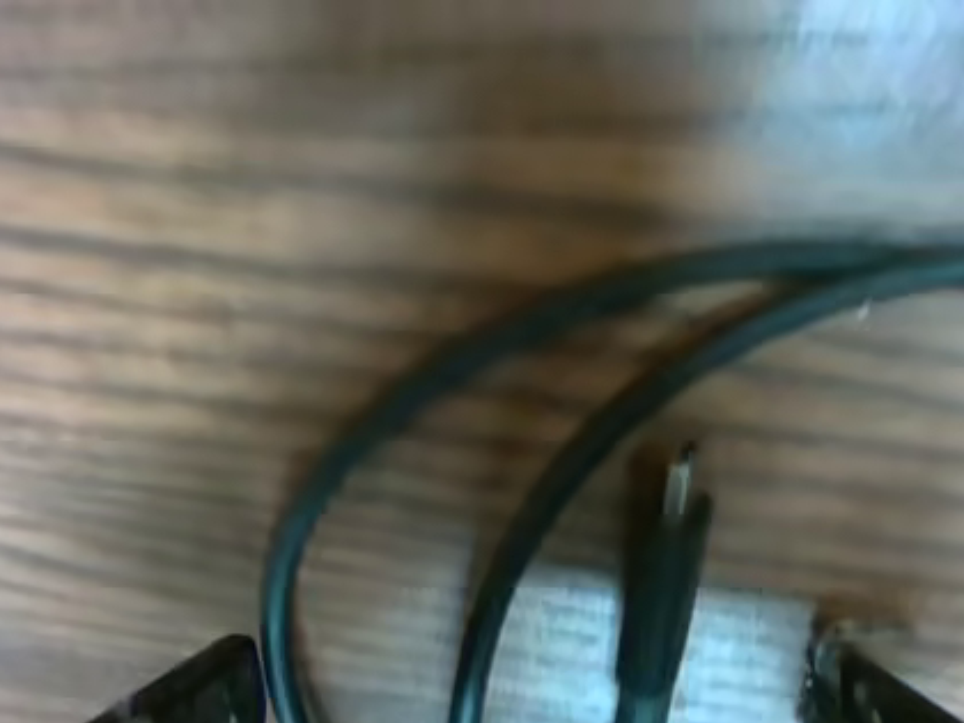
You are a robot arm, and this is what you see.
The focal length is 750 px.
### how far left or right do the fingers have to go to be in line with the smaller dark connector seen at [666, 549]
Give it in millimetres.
16 millimetres right

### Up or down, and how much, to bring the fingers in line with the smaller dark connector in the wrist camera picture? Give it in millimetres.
18 millimetres up

